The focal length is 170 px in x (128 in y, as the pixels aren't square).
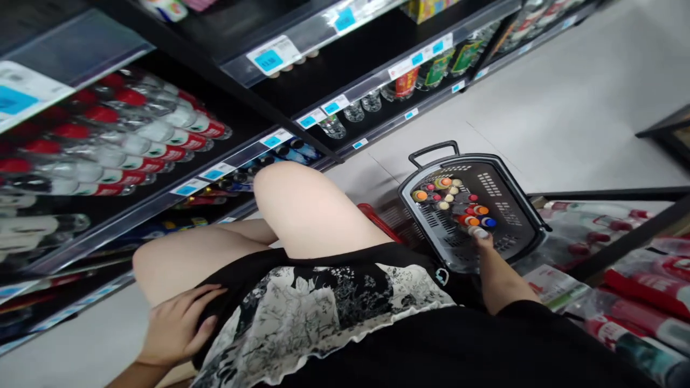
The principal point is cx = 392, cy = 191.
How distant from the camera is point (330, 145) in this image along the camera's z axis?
2.683 feet

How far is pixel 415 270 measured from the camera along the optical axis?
329 millimetres

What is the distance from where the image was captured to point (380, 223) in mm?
765

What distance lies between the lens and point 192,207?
75.9 centimetres

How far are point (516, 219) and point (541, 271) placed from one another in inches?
10.14

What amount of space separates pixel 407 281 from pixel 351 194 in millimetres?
699

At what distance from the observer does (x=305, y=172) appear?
318 mm

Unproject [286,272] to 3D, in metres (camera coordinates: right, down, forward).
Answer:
(-0.188, 0.189, 0.303)

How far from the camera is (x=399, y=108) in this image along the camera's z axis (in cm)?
83.1

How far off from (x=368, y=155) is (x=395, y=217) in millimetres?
473

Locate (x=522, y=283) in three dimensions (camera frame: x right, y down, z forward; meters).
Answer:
(0.265, 0.249, 0.351)

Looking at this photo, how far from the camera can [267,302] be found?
0.265 meters

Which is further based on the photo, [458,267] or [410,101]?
[410,101]

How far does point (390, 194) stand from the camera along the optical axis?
91.4cm

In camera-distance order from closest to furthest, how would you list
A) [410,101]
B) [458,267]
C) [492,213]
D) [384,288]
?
[384,288], [458,267], [492,213], [410,101]

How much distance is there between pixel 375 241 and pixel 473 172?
0.547 metres

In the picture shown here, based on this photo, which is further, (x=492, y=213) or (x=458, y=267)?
(x=492, y=213)

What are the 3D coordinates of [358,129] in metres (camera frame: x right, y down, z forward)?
(-0.169, -0.402, 0.830)

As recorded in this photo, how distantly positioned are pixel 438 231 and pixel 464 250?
0.202 meters

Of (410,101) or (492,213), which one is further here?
(410,101)

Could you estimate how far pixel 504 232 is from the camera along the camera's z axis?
0.704 metres

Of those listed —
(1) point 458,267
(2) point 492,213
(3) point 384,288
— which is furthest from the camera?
(2) point 492,213

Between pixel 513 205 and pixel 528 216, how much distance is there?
5.9 centimetres
